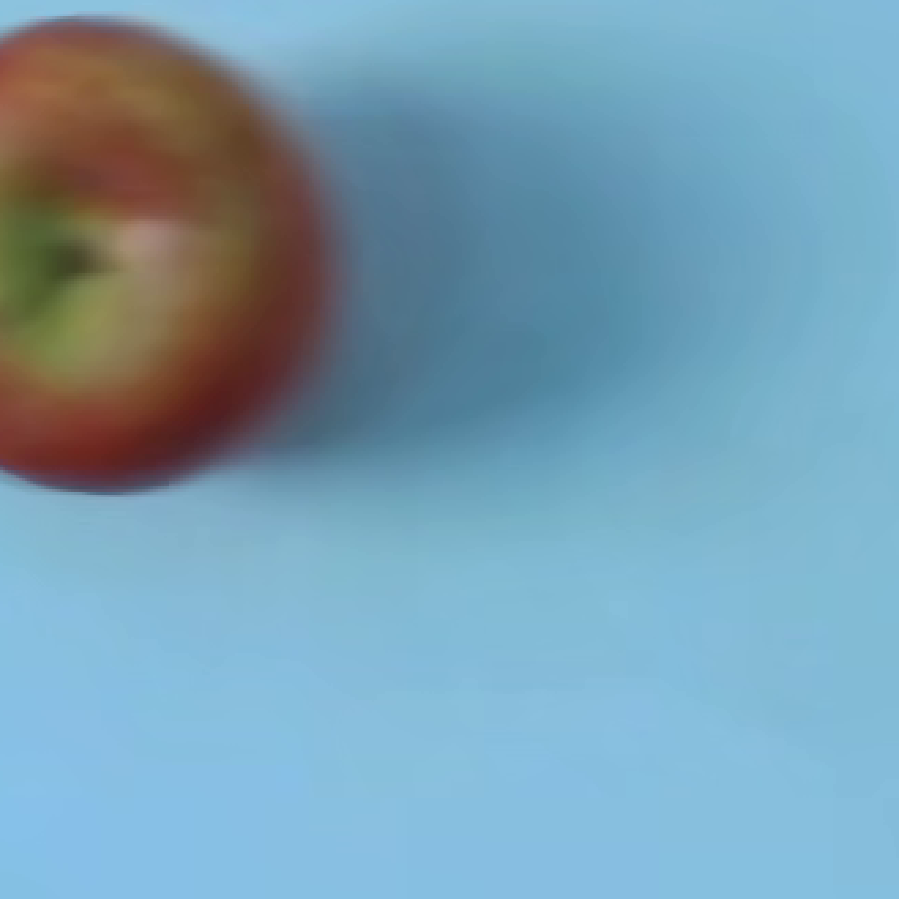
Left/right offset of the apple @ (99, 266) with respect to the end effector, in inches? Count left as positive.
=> 1.3
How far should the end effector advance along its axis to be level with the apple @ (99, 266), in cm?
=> 16.1
